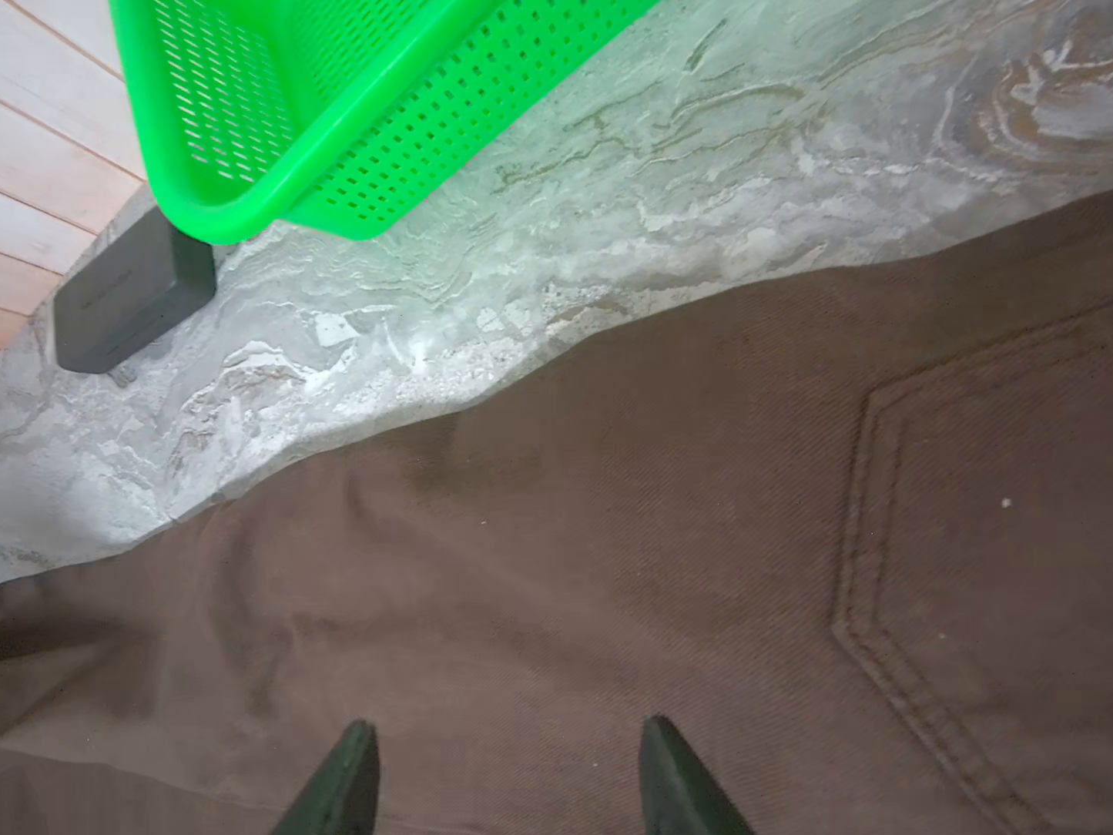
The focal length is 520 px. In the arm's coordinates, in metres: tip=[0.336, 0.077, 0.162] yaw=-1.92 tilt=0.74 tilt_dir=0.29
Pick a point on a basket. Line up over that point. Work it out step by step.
Basket: pixel (295, 98)
Going straight down, the gripper lands at: (639, 628)
Offset right in the picture ≈ -0.213 m
Offset up in the picture ≈ 0.287 m
Picture right, in the arm's axes = (cos(yaw), sin(yaw)) = (cos(-1.92), sin(-1.92)) = (-0.342, -0.940)
Picture up, in the arm's axes = (-sin(yaw), cos(yaw)) = (0.940, -0.342)
Move = offset right · picture right + offset up · picture up = -0.213 · (-0.342, -0.940) + 0.287 · (0.940, -0.342) = (0.343, 0.102) m
New position = tip + move = (0.336, 0.077) + (0.343, 0.102) = (0.679, 0.179) m
Length of the move = √(0.343² + 0.102²) = 0.358 m
Lined up before the move (within 0.02 m)? 0.358 ≥ 0.02, so no
